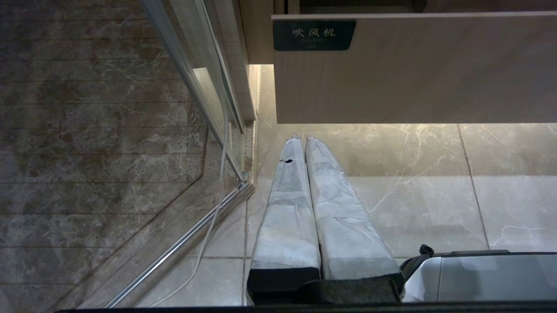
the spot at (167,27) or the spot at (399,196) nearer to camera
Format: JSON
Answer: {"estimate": "spot at (167,27)"}
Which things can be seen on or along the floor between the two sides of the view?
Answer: Tiles, a thin pale cable, a metal rail
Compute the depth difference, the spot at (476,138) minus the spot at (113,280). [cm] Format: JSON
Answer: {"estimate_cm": 17.2}
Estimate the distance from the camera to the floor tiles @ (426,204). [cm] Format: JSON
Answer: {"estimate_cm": 72.5}
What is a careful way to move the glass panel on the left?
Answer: Slowly, without knocking the glass
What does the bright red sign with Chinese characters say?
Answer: The sign is dark green, not red; it reads 吹风机
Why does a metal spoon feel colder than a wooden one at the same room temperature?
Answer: Metal conducts heat away from your hand faster than wood does.
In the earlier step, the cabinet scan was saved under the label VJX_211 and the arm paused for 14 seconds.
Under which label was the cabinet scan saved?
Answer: VJX_211
